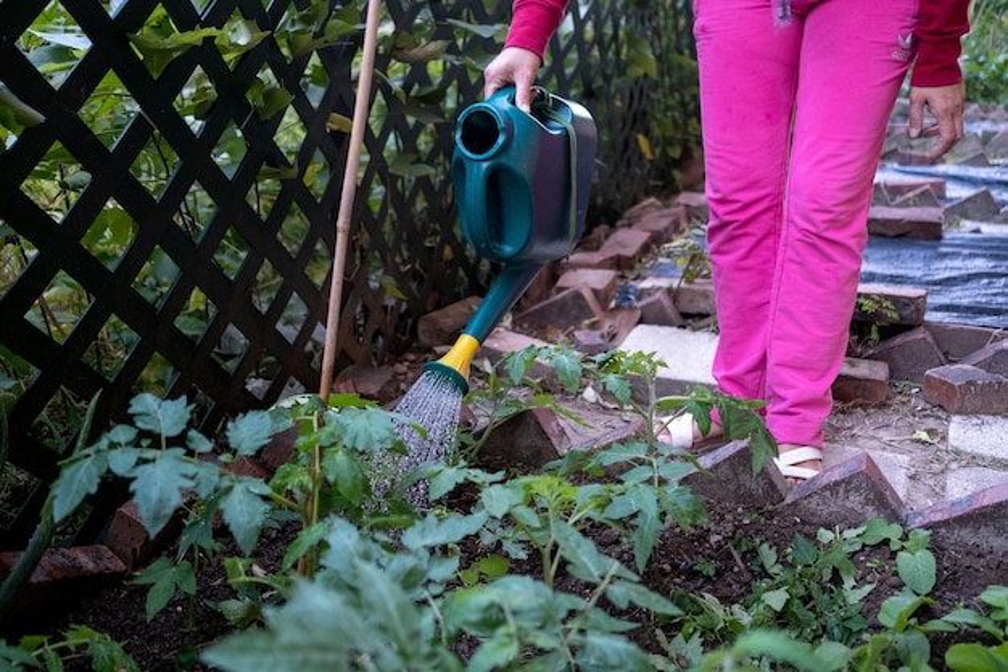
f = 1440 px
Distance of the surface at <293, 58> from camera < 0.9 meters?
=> no
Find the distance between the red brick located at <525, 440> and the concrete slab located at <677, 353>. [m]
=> 0.59
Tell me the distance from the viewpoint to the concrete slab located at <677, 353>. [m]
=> 2.76
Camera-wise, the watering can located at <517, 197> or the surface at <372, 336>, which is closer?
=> watering can located at <517, 197>
